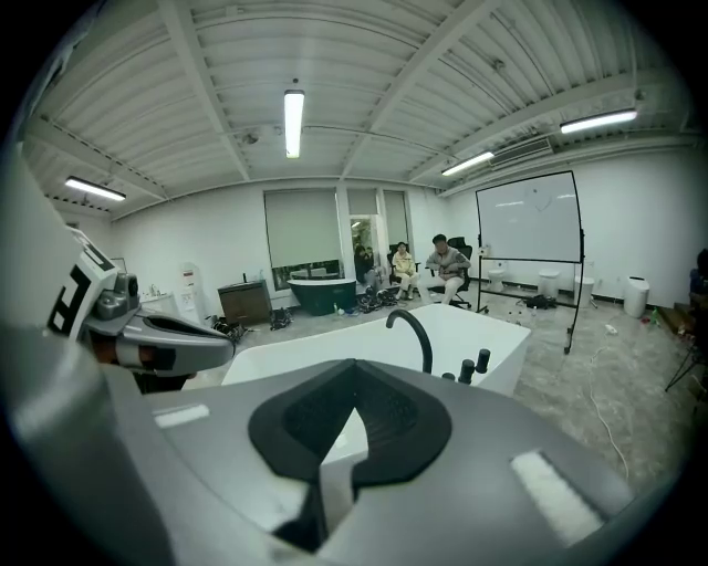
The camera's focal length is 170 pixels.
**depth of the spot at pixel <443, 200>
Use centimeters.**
413.9 centimeters

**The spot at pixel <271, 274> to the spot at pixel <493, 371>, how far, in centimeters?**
343.2 centimeters

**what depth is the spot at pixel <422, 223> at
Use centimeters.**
400.4 centimeters

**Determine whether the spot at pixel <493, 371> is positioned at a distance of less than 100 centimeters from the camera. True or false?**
true

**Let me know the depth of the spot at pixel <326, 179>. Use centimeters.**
317.2 centimeters

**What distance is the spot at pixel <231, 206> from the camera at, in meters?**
2.607 meters

